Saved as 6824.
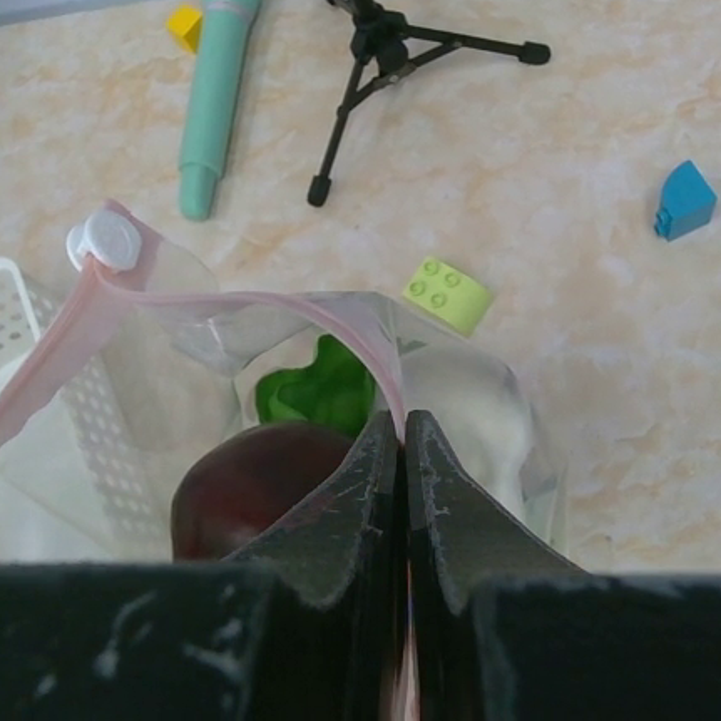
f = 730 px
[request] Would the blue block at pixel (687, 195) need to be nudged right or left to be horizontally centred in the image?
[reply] left
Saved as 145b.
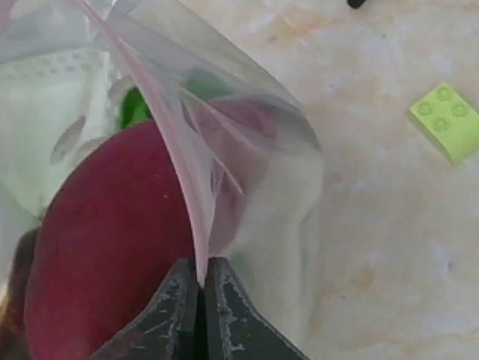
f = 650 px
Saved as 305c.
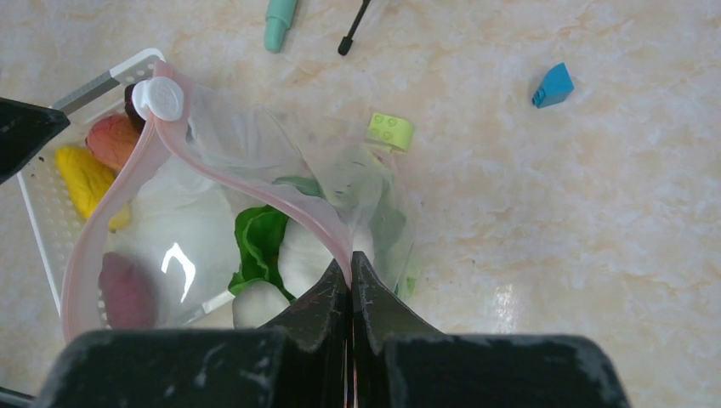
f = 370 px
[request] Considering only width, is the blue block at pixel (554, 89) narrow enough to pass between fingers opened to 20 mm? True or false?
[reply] false
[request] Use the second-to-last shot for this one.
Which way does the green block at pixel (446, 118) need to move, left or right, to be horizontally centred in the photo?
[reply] left
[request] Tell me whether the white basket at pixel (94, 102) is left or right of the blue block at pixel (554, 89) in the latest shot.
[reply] left
